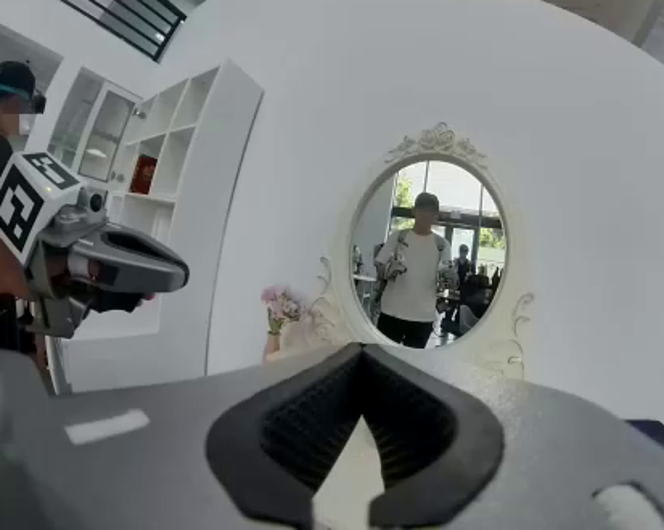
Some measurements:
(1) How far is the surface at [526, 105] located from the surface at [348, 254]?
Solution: ~0.721 metres
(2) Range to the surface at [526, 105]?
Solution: ~0.479 metres
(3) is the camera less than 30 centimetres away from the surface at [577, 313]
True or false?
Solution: False
